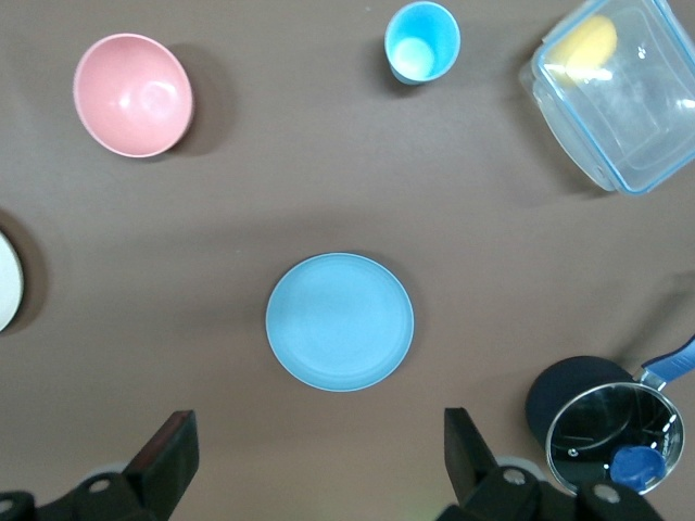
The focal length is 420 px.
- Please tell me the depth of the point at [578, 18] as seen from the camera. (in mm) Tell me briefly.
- From where the picture was taken, the point at [578, 18] is about 455 mm away.
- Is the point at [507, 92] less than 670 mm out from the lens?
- yes
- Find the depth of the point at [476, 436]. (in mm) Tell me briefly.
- The z-distance from the camera to the point at [476, 436] is 126 mm.
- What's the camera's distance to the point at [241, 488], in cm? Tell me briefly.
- From where the picture was taken, the point at [241, 488] is about 65.7 cm away.
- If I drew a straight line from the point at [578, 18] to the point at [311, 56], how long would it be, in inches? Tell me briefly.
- The straight-line distance between the point at [578, 18] and the point at [311, 56] is 12.0 in.
